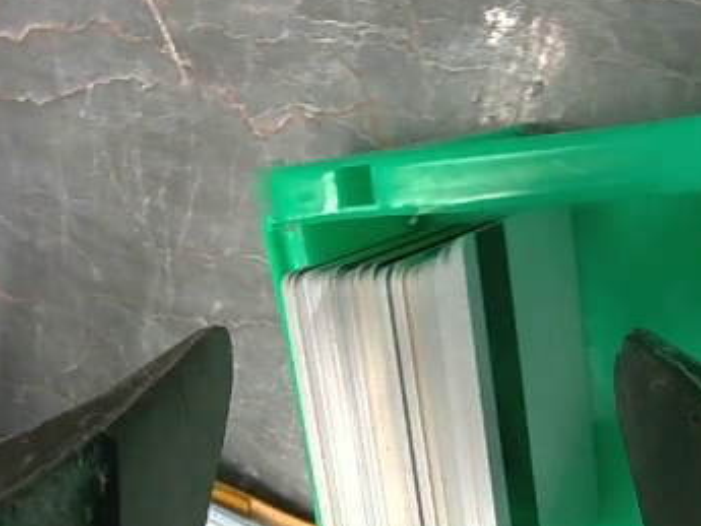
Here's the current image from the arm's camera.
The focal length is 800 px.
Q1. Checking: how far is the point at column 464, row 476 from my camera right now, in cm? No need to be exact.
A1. About 16cm from the camera.

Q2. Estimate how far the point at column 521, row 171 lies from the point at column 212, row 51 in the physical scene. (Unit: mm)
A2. Close to 145mm.

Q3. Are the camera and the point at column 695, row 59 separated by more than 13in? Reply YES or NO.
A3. NO.

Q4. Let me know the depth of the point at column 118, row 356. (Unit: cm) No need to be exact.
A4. The point at column 118, row 356 sits about 29cm away.

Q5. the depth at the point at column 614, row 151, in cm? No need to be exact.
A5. Estimated at 11cm.

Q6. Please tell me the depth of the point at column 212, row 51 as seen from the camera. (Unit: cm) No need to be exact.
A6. Its depth is about 24cm.

